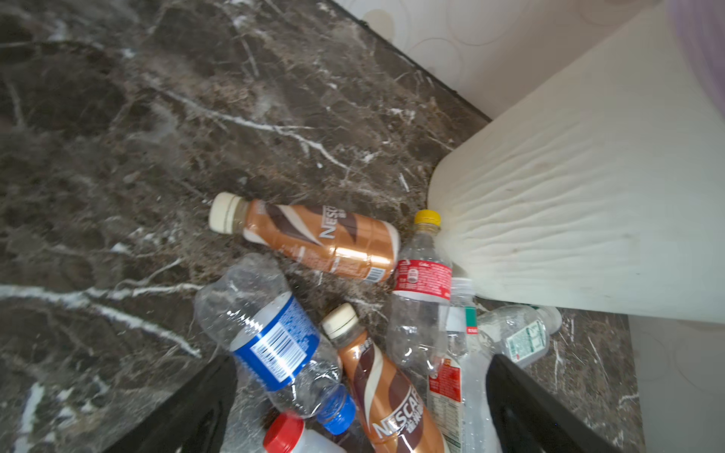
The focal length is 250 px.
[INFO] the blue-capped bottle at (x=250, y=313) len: 15.6 cm
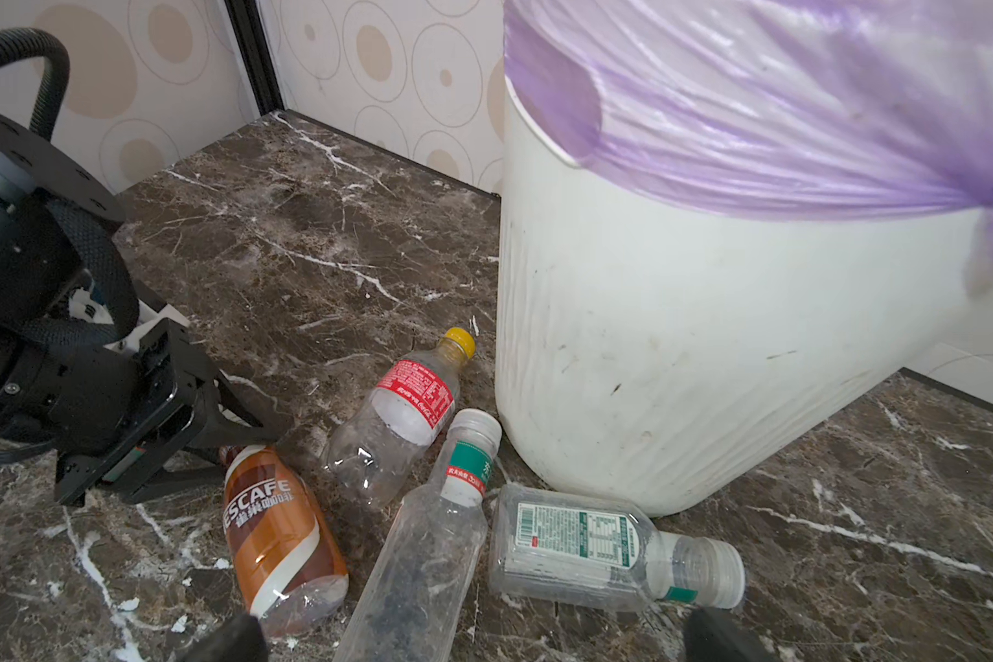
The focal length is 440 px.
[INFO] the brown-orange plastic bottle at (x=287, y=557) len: 12.0 cm
